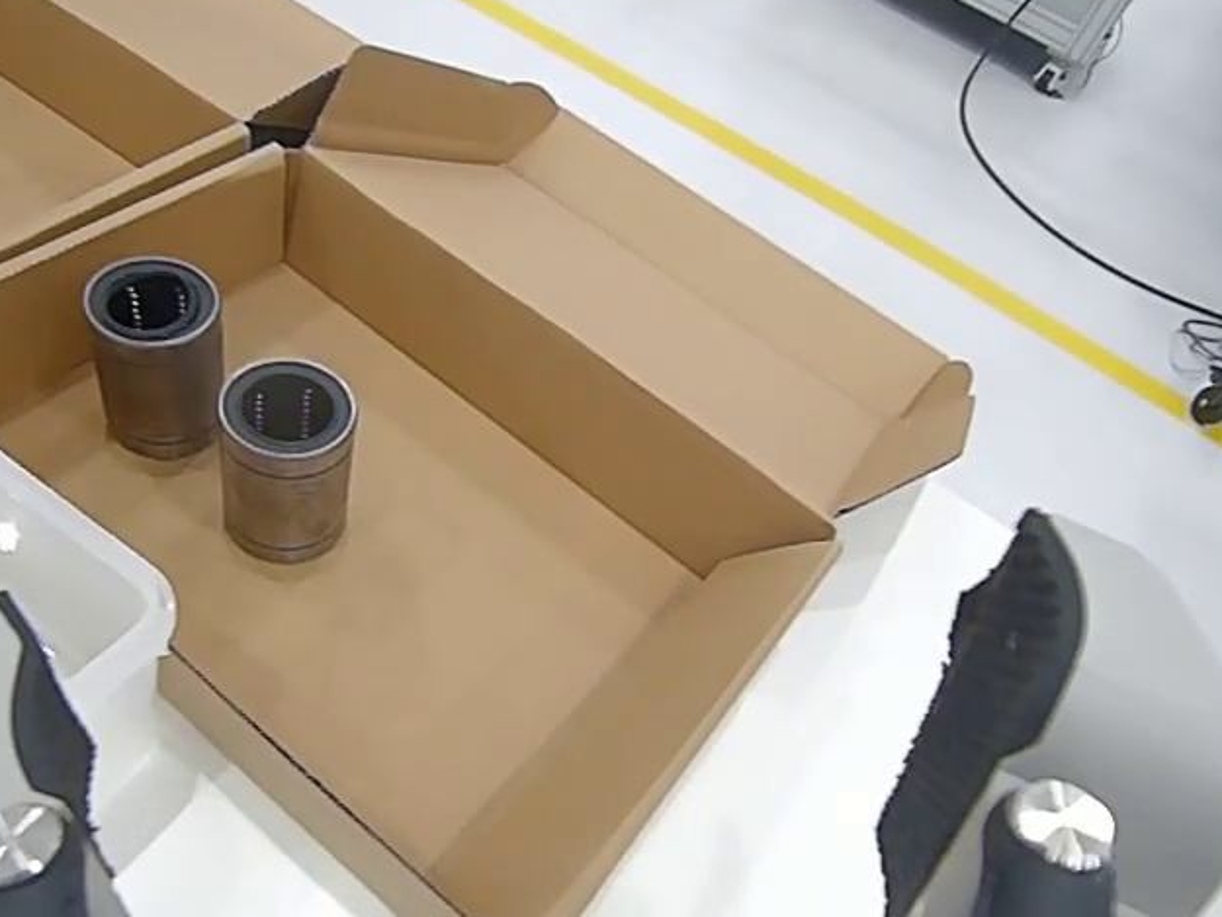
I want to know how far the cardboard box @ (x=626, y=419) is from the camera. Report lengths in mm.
433
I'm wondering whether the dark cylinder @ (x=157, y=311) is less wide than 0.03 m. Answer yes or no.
no
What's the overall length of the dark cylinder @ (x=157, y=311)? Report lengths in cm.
8.5
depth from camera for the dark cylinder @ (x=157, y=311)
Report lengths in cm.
39.0
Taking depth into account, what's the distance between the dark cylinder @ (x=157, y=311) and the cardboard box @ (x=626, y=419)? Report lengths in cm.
20.8
